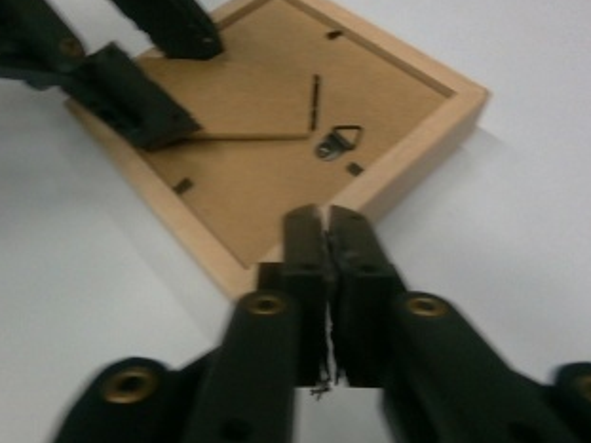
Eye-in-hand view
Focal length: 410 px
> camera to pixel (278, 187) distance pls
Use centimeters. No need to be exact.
14 cm
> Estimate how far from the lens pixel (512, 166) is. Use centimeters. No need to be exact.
17 cm
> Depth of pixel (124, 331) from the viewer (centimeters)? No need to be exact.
15 cm
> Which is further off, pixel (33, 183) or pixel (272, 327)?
Pixel (33, 183)
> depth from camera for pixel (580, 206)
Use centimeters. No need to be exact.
16 cm
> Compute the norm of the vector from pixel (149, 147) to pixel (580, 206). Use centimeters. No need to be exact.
16 cm
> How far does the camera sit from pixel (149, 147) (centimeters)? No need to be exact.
15 cm
